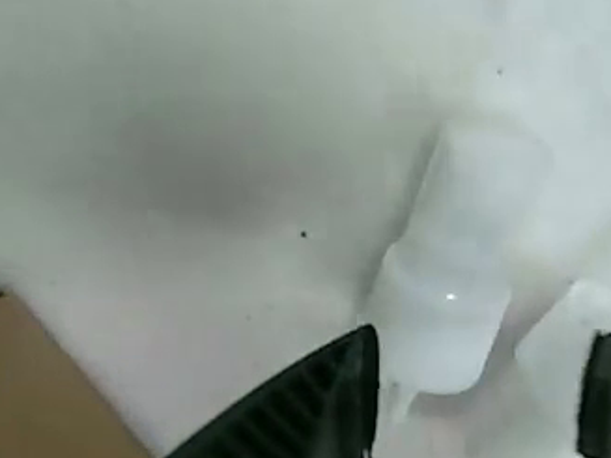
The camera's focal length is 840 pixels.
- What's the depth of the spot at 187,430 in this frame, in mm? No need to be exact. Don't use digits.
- One hundred seventy-six millimetres.
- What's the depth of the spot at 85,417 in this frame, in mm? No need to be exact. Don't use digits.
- One hundred seventy-two millimetres.
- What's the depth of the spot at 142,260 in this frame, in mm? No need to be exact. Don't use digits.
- One hundred fifty-five millimetres.
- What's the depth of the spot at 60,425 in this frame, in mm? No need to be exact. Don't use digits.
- One hundred sixty-six millimetres.
